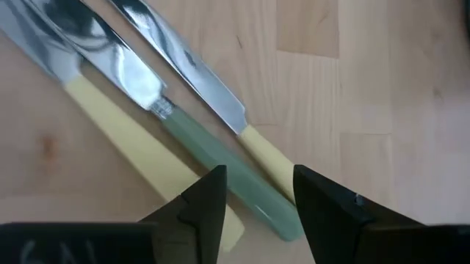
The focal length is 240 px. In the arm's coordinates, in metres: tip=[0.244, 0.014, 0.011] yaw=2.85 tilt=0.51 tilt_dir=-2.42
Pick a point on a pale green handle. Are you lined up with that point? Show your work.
Pale green handle: at (233, 171)
Going straight down, the gripper lands at: (247, 170)
Offset right in the picture ≈ -0.008 m
Offset up in the picture ≈ 0.000 m
Picture right, in the arm's axes = (cos(yaw), sin(yaw)) = (cos(2.85), sin(2.85)) = (-0.958, 0.287)
Picture up, in the arm's axes = (-sin(yaw), cos(yaw)) = (-0.287, -0.958)
Move = offset right × picture right + offset up × picture up = -0.008 × (-0.958, 0.287) + 0.000 × (-0.287, -0.958) = (0.008, -0.002) m
New position = tip + move = (0.244, 0.014) + (0.008, -0.002) = (0.252, 0.012) m
Distance to move = √(0.008² + (-0.002)²) = 0.008 m
Lined up (within 0.02 m)? 0.008 < 0.02, so yes
